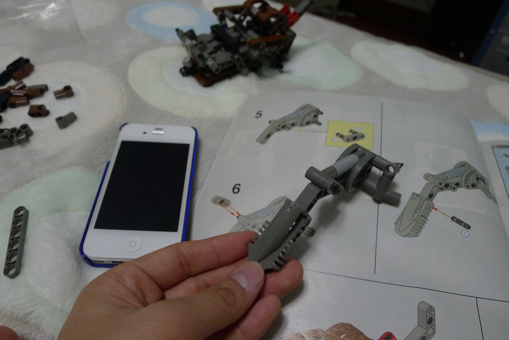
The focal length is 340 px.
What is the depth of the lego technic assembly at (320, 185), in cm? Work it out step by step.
Edges: (248, 250), (402, 163)
True size ~ 10.2 cm
Apparent size = sqrt((402 - 248)**2 + (250 - 163)**2) = 177 px
Depth = focal length * true size / apparent size = 340 * 10.2 / 177 = 19.6 cm
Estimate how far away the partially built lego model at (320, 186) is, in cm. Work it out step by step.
Edges: (248, 250), (403, 164)
True size ~ 10.2 cm
Apparent size = sqrt((403 - 248)**2 + (250 - 164)**2) = 177 px
Depth = focal length * true size / apparent size = 340 * 10.2 / 177 = 19.6 cm
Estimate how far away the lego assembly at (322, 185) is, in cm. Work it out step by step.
Edges: (248, 250), (403, 164)
True size ~ 10.1 cm
Apparent size = sqrt((403 - 248)**2 + (250 - 164)**2) = 177 px
Depth = focal length * true size / apparent size = 340 * 10.1 / 177 = 19.4 cm
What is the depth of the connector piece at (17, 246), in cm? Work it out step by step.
Edges: (21, 206), (11, 278)
True size ~ 4.4 cm
Apparent size = sqrt((21 - 11)**2 + (278 - 206)**2) = 73 px
Depth = focal length * true size / apparent size = 340 * 4.4 / 73 = 20.5 cm
